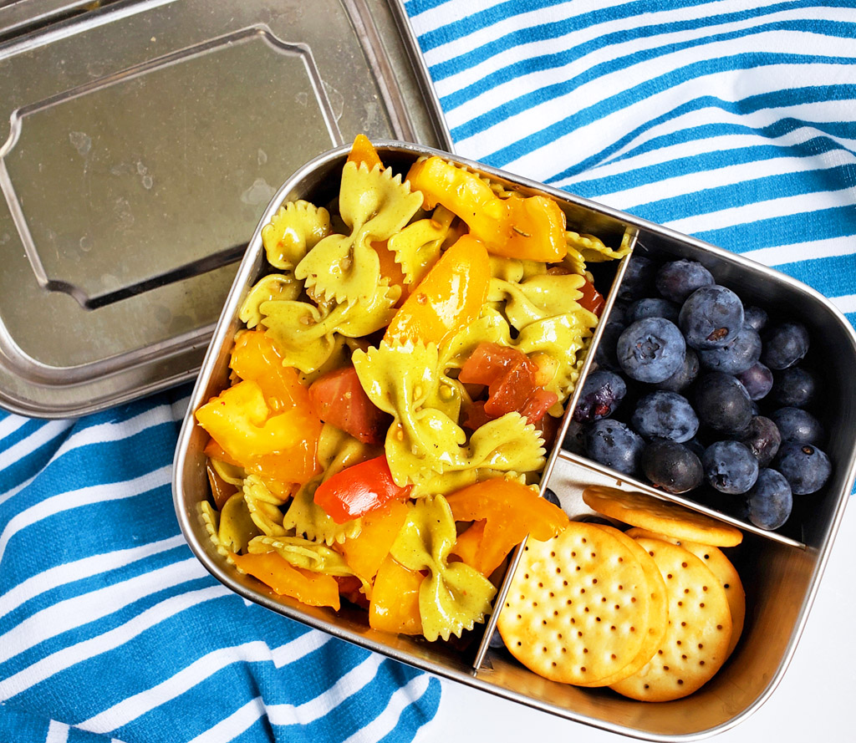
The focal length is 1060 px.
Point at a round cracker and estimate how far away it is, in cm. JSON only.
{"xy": [685, 629], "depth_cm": 29.6}
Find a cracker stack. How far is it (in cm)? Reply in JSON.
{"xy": [628, 600], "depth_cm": 29.1}
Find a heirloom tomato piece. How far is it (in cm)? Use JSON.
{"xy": [359, 491], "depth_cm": 25.6}
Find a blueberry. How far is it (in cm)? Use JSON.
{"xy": [734, 353], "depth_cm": 28.2}
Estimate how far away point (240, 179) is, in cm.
30.2
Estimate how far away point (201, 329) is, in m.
0.303
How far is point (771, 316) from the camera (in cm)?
29.5
